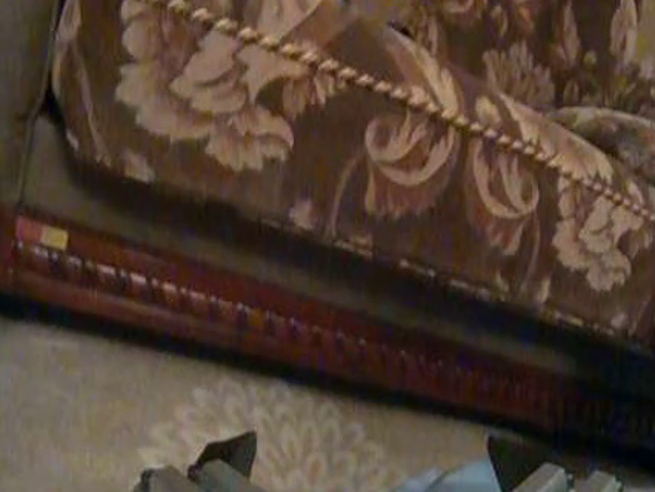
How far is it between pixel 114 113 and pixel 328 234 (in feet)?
0.865

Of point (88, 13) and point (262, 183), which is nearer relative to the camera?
point (88, 13)

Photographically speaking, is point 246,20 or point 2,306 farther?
point 2,306

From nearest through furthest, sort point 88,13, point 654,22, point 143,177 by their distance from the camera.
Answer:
1. point 88,13
2. point 143,177
3. point 654,22

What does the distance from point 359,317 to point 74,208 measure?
0.419 metres

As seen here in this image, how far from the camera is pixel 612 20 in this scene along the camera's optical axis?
1476mm

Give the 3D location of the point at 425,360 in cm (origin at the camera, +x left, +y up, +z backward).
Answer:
(-17.1, -14.9, -85.4)

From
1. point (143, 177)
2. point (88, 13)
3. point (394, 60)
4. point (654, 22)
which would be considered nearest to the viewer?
point (88, 13)

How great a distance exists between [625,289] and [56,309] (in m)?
0.920

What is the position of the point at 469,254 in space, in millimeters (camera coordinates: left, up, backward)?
(-203, -9, -703)

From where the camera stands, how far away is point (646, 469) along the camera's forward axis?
1.222m

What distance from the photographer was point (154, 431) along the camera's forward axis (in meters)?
0.681

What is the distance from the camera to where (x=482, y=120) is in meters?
0.682

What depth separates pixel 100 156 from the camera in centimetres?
55.9

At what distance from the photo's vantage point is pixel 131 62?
20.86 inches

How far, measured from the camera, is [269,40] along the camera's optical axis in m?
0.571

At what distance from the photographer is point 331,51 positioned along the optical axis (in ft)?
1.973

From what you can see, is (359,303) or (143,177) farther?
(359,303)

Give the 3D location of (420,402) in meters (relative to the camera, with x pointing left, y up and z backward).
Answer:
(-0.193, -0.241, -1.009)

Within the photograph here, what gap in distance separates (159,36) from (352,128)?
22.8 centimetres

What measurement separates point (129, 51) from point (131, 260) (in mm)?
227

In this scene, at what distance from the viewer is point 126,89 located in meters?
0.534

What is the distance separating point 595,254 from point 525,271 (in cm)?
13.9
